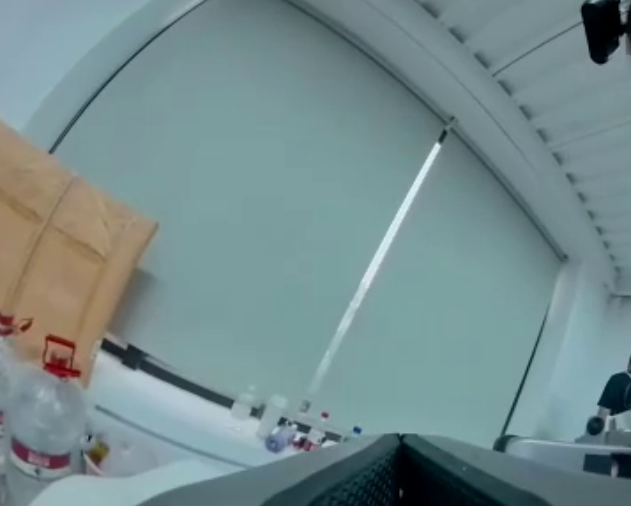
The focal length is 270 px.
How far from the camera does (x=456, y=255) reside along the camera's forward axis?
165.4 centimetres

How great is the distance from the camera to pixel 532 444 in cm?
9.4

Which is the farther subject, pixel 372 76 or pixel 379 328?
pixel 372 76

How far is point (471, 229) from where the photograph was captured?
171.8cm

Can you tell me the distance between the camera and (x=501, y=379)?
162.1 centimetres

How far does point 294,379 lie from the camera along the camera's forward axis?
131.0 cm

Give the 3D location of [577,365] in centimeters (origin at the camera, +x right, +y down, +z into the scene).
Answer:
(252.2, 103.4, 164.1)

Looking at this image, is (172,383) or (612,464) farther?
(172,383)

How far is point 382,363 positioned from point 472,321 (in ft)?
2.539

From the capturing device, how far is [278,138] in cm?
147.7

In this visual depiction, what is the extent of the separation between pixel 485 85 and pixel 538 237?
1.427 metres

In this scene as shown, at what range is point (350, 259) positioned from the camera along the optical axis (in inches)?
58.06

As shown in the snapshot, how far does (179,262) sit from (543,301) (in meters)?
2.811

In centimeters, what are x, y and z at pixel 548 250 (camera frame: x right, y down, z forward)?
(220.2, -12.5, 196.2)

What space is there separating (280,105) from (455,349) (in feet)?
6.116

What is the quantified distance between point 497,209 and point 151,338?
240.7 cm

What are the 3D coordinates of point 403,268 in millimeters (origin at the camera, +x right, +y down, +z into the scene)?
(521, 81, 1542)

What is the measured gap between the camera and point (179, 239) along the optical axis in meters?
1.298

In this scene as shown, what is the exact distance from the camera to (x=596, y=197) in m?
1.602

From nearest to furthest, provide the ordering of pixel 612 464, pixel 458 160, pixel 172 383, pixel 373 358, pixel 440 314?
pixel 612 464, pixel 172 383, pixel 373 358, pixel 440 314, pixel 458 160

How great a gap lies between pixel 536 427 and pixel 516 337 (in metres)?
0.851

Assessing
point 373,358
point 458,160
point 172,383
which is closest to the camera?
point 172,383

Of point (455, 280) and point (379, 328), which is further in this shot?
point (455, 280)
